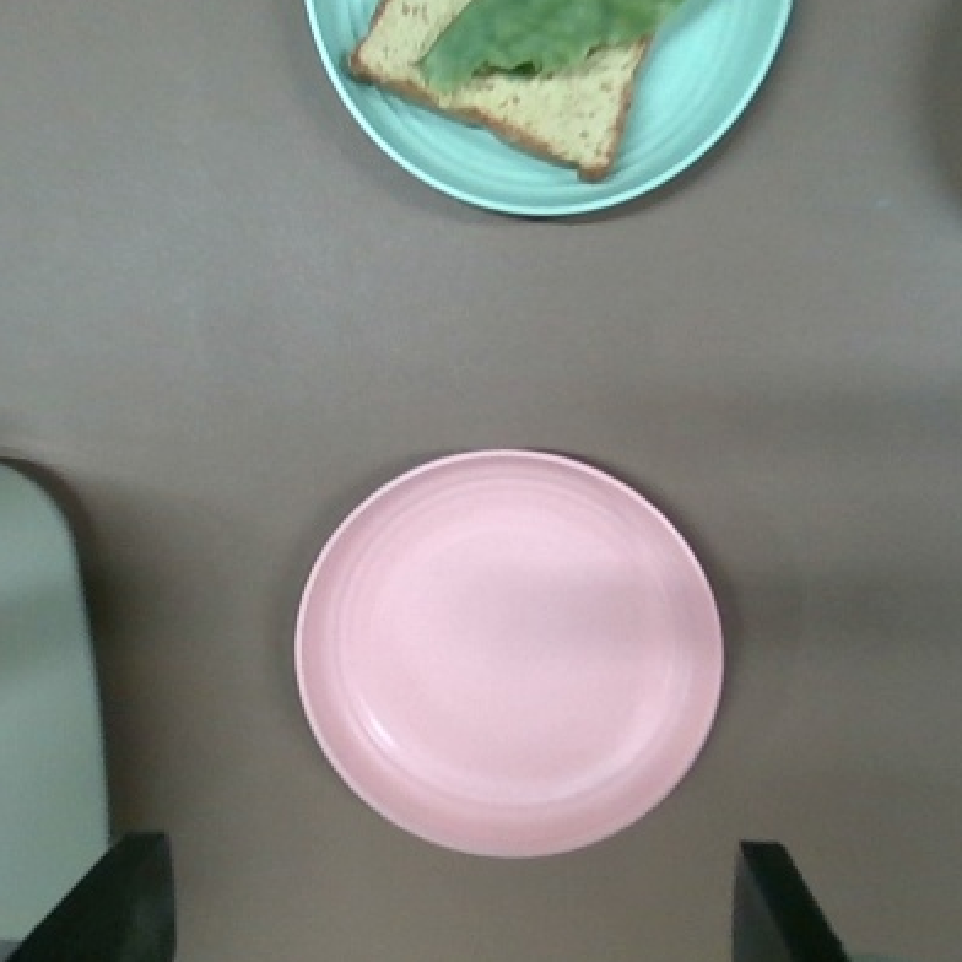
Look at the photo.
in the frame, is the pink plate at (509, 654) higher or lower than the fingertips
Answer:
The pink plate at (509, 654) is higher in the frame.
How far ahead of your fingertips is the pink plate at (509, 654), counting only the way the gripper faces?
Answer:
The approach depth from the fingertips to the pink plate is about 29.8 centimetres.
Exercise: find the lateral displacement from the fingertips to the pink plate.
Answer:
Laterally, the pink plate lies away from the gripper tips by 0.7 centimetres right.
